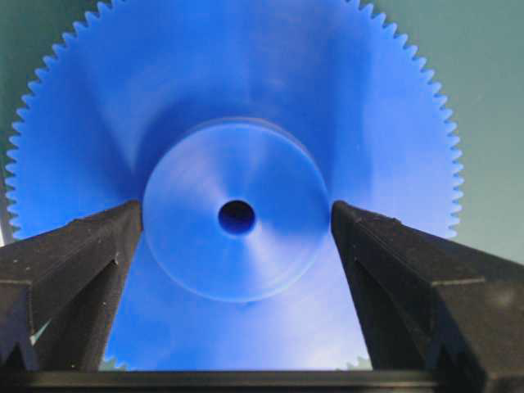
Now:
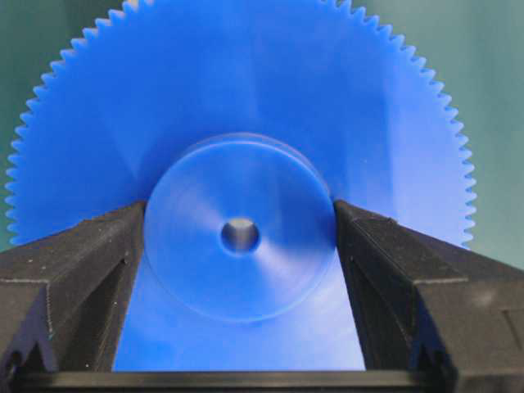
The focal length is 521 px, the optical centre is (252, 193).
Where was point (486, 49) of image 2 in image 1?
out of view
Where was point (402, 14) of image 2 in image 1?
out of view
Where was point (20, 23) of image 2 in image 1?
out of view
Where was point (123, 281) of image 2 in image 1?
on the gripper
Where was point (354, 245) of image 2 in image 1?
on the gripper
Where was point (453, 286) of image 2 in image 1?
on the gripper
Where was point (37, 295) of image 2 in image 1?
on the gripper
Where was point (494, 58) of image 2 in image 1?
out of view
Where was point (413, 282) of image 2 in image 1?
on the gripper
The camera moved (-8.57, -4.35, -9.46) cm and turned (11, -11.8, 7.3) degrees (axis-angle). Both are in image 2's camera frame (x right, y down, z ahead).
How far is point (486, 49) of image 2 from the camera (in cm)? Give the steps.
In image 1: out of view, so can't triangulate
Depth by eye ≈ 26.0 cm
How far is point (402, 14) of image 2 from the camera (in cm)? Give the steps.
In image 1: out of view, so can't triangulate
Depth by eye ≈ 26.4 cm
